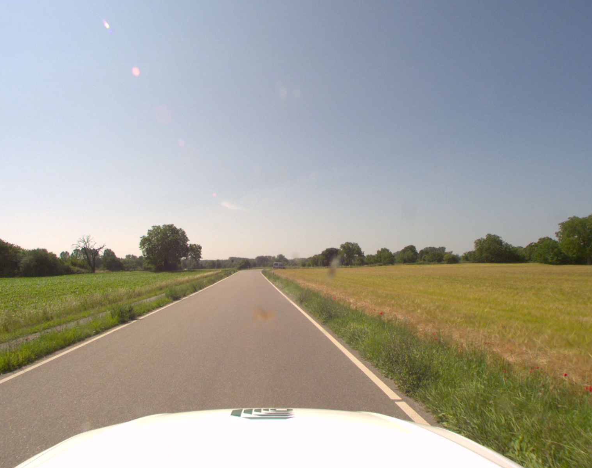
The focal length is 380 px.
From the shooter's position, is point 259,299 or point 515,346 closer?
point 515,346

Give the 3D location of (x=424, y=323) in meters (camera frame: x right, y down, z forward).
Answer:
(3.28, 2.31, 10.16)

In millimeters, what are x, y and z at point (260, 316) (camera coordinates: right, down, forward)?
(-1148, 2499, 11385)

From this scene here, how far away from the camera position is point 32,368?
5.67 m

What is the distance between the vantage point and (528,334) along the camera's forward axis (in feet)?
28.4

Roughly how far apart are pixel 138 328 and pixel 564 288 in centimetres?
2472

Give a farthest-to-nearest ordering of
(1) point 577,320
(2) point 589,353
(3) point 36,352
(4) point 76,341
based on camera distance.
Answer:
(1) point 577,320, (4) point 76,341, (2) point 589,353, (3) point 36,352

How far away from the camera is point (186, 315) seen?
39.3ft

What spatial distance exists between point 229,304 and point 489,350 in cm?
1054

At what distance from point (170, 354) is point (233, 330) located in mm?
2612

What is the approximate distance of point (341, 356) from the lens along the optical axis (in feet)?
21.0

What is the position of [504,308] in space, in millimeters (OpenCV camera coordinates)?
(8194, 2981, 15915)

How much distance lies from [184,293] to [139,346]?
1406cm

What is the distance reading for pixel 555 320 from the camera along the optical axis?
12109 millimetres

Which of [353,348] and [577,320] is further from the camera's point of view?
[577,320]

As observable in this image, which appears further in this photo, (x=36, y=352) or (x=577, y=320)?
(x=577, y=320)

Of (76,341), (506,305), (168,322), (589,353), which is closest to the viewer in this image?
(589,353)

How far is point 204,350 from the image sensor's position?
6.68 metres

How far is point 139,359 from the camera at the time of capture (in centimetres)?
607

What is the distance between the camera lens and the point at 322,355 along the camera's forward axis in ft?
21.1

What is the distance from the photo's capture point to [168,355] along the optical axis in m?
6.42

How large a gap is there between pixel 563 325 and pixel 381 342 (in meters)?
7.97

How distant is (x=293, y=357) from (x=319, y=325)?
3628mm
